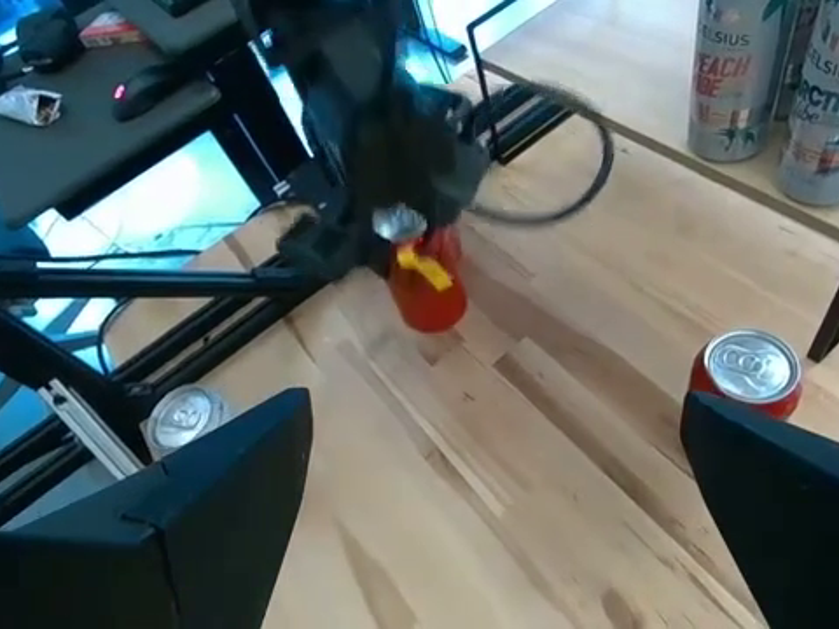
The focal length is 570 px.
If I push the tall silver printed beverage can at <740, 27> from its left side, will it move away from the centre or toward the centre of the photo? Answer: Away from the centre
Would a person facing the camera need to reach to their right to get the red can at <748, 364>? Answer: No
Which vertical edge of the picture, left or right, is furthest from the tall silver printed beverage can at <740, 27>? Answer: Left
Which way should the gripper move sideways to back away from the red can at <748, 364>, right or left, from the camera's view? Answer: Left
Measuring in pixels up from the bottom edge of the photo, is the red can at <748, 364> at a lesser height than the tall silver printed beverage can at <740, 27>? Answer: Yes
